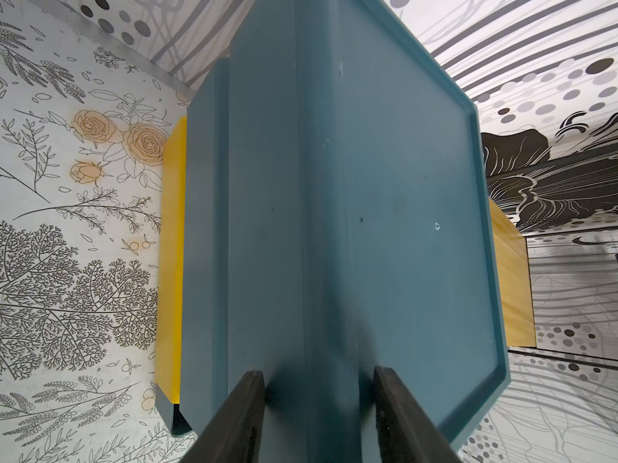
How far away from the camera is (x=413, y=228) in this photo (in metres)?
0.136

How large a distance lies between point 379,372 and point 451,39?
27.3 cm

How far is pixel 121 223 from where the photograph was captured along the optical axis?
0.234 meters

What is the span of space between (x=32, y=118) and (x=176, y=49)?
0.133 m

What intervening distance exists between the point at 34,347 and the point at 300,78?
253 mm

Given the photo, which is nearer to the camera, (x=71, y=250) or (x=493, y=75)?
(x=71, y=250)

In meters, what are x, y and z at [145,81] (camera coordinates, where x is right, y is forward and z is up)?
(-0.160, 0.259, 0.139)

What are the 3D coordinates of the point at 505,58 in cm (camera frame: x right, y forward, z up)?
(18.5, 23.9, 15.2)

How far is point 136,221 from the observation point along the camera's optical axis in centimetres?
24.1

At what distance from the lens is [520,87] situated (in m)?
0.263

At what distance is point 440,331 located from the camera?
14.1 centimetres

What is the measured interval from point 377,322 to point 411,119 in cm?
10.8

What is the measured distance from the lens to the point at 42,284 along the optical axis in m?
0.198

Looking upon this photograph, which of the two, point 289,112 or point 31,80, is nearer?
point 289,112

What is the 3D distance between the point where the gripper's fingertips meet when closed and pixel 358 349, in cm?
1.9

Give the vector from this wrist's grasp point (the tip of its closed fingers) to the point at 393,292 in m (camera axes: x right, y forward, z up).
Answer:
(0.036, 0.022, 0.025)

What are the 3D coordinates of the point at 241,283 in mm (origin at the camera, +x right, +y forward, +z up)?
(-32, 124, -24)

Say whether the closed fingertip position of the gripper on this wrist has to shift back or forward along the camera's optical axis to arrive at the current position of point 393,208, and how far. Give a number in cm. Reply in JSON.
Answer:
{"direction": "forward", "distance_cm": 3.1}

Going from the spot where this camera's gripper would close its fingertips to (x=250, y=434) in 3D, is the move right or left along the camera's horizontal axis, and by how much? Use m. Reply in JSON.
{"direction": "left", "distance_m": 0.020}

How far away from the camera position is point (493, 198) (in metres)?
0.459

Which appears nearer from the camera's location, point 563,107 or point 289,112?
point 289,112

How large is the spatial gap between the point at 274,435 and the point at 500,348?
18.8 cm

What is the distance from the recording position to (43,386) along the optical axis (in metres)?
0.192

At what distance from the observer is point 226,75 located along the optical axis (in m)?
0.165

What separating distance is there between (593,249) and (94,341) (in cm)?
88.9

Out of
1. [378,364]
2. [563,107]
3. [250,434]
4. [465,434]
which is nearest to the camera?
[250,434]

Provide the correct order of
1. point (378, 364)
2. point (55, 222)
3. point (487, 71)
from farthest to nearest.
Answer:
point (487, 71), point (55, 222), point (378, 364)
